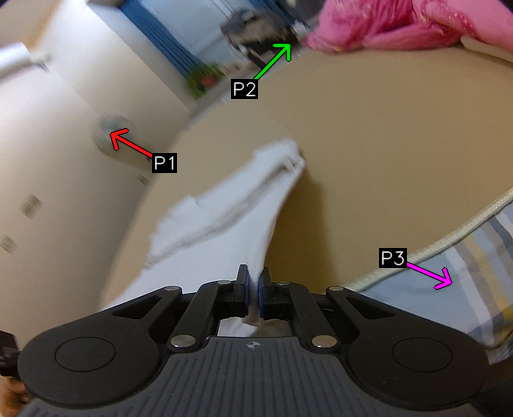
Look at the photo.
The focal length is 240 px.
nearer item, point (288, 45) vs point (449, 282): point (449, 282)
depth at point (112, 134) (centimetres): 176.9
